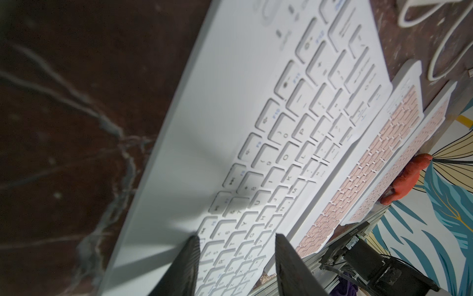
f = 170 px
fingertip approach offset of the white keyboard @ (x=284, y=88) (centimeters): 1.6
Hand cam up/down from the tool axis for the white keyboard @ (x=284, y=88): up
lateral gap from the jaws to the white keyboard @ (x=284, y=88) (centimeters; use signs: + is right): +2.2
